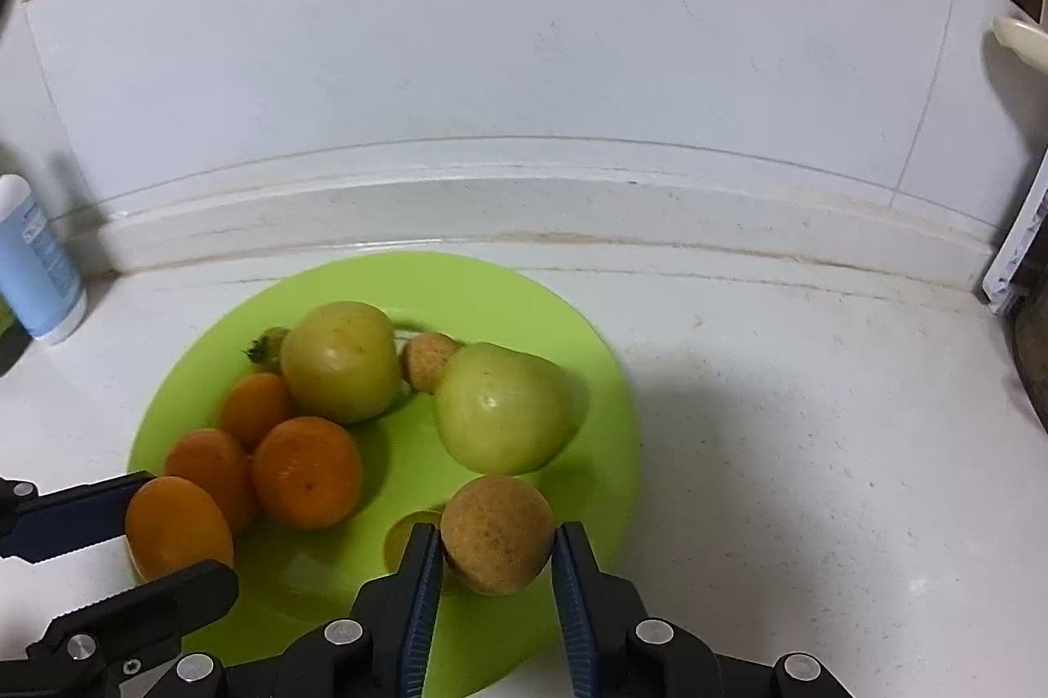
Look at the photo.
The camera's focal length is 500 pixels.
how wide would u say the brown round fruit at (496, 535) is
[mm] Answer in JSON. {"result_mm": 26}
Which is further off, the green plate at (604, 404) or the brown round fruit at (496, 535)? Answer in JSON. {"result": "green plate"}
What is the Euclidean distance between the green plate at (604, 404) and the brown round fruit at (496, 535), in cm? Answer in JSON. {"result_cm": 10.1}
